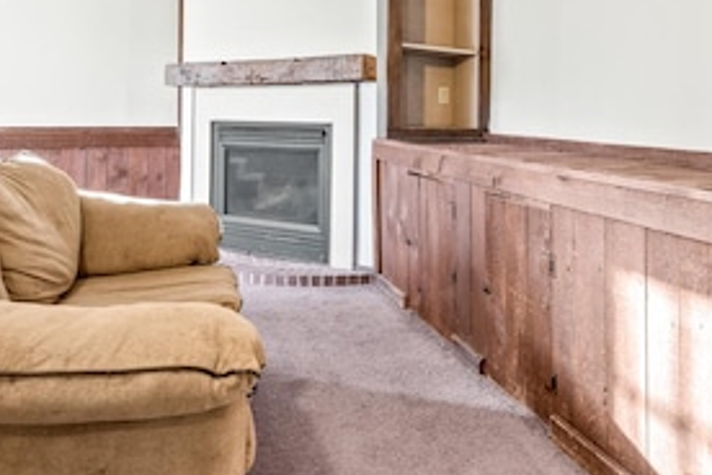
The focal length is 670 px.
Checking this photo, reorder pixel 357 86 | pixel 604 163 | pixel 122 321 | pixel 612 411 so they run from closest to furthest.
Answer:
pixel 122 321 < pixel 612 411 < pixel 604 163 < pixel 357 86

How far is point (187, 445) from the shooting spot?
1.25m

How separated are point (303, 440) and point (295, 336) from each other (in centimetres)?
102

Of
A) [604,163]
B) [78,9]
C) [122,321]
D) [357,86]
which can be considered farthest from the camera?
[78,9]

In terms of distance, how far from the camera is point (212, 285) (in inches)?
94.4

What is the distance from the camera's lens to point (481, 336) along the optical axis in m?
2.84

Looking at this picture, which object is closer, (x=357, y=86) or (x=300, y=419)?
(x=300, y=419)

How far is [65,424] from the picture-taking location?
1216mm

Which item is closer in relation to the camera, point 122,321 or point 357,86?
point 122,321

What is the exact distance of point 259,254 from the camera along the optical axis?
463cm

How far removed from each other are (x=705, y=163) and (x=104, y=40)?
4.25 meters

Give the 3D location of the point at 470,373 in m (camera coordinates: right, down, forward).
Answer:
(0.48, 0.53, 2.85)

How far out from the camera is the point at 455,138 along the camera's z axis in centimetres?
410

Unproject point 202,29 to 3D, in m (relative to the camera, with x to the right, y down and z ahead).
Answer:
(-1.05, -1.46, 4.59)

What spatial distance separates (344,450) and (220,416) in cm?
109

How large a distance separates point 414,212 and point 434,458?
4.91ft

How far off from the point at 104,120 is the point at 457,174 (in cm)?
322

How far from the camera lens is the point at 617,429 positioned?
1.98 metres

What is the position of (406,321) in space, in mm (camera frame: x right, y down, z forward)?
(273, 397, 3531)

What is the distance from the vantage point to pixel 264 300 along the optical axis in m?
3.94

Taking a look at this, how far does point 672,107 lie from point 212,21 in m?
3.18

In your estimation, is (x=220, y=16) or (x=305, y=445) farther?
(x=220, y=16)

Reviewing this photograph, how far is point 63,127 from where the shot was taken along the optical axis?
16.3 ft
